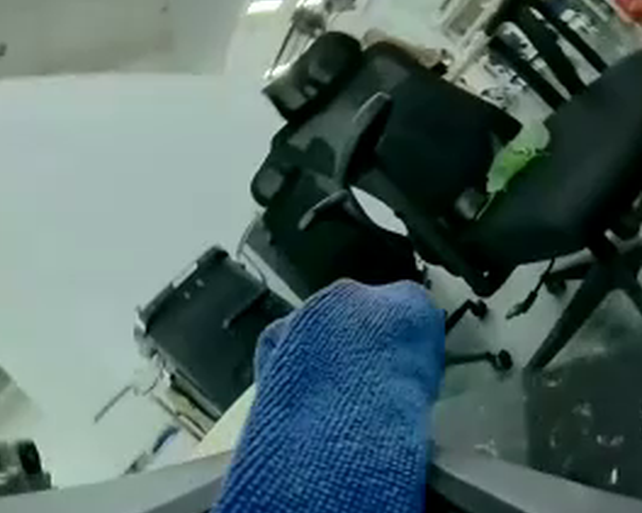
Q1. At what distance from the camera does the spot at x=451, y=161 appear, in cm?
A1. 89.2 cm

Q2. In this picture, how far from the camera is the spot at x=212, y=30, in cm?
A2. 587.5 cm

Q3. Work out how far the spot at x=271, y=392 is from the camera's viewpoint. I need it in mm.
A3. 75 mm

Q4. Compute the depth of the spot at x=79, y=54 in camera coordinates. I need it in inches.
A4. 178.8 in

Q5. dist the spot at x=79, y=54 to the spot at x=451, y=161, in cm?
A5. 599.4 cm

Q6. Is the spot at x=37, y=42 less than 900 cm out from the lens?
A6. yes

